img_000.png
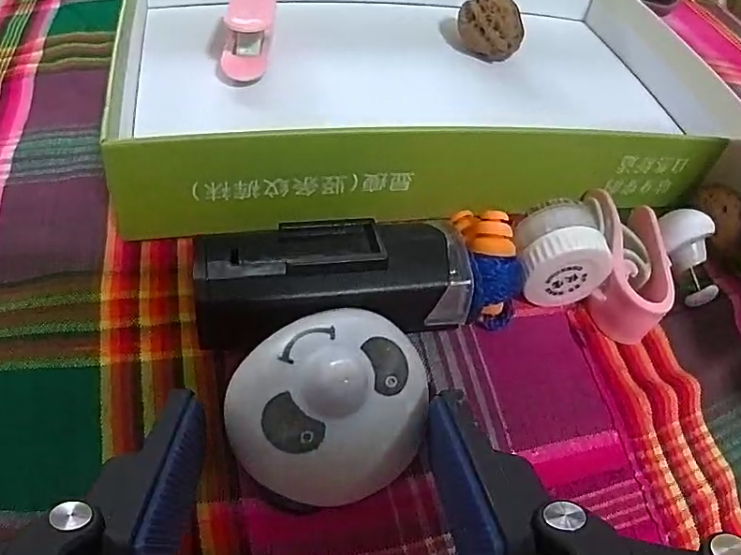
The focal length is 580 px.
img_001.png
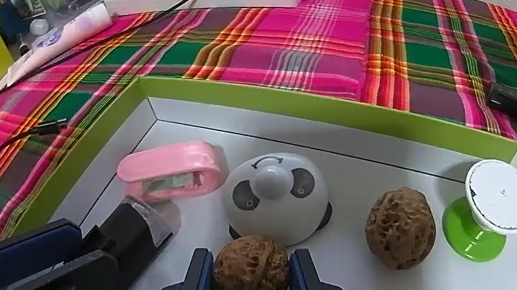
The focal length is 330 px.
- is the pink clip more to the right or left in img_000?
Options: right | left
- left
